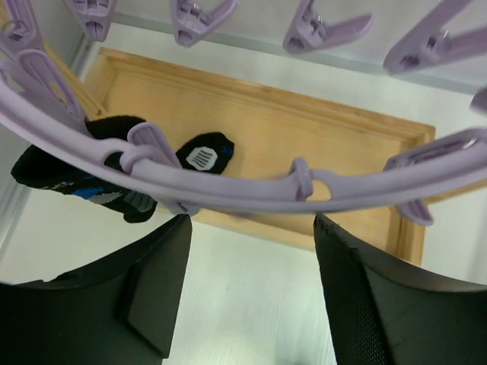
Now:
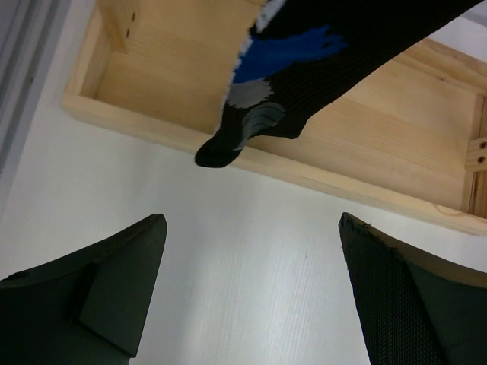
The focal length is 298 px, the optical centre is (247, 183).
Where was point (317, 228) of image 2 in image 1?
[237, 264]
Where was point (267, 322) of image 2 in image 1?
[188, 344]
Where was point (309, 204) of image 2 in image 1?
[231, 243]
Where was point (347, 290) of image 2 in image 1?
[264, 321]
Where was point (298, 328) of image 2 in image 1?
[216, 353]
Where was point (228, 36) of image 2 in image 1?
[171, 116]
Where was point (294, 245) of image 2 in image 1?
[216, 278]
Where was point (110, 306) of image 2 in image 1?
on the gripper
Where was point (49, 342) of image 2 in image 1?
on the gripper
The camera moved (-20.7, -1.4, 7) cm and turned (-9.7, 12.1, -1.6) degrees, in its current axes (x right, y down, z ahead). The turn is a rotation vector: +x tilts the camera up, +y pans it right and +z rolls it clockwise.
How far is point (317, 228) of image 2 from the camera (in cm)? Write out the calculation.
Same point in image 1: (237, 264)
Lens distortion: small
Corrected for the turn = (237, 264) rotated by (9.7, -12.1, 1.6) degrees = (172, 212)
Shift in x = 172 - 317 = -145 px
Pixels from centre = 172 - 247 = -75 px
Depth = (focal length * move right - pixels from centre * move ahead) / shift = (298 * (-20.7) - (-75) * 7) / (-145) = (-6168.6 - (-525)) / (-145) = -5643.6 / (-145) = 38.9 cm
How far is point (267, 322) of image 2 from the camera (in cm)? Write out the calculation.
Same point in image 1: (188, 344)
Lens distortion: small
Corrected for the turn = (188, 344) rotated by (9.7, -12.1, 1.6) degrees = (122, 289)
Shift in x = 122 - 267 = -145 px
Pixels from centre = 122 - 247 = -125 px
Depth = (focal length * move right - pixels from centre * move ahead) / shift = (298 * (-20.7) - (-125) * 7) / (-145) = (-6168.6 - (-875)) / (-145) = -5293.6 / (-145) = 36.5 cm
